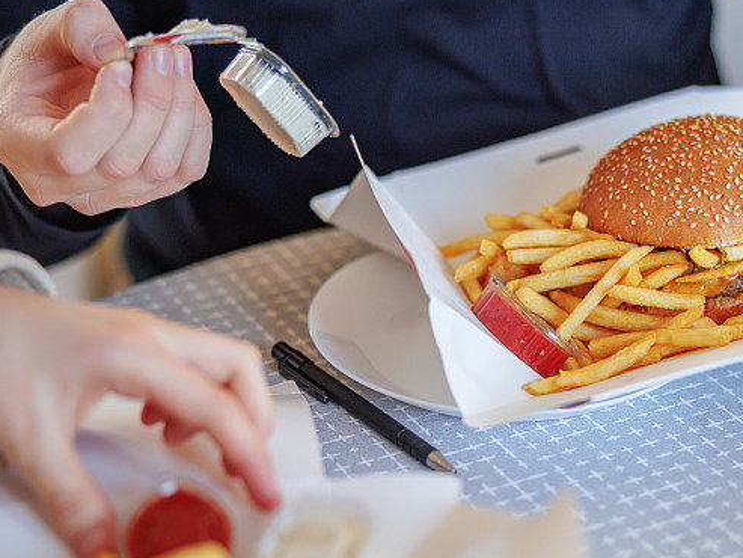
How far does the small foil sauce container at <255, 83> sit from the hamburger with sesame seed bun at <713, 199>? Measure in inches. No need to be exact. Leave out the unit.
9
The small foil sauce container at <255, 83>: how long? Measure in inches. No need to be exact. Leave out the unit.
3
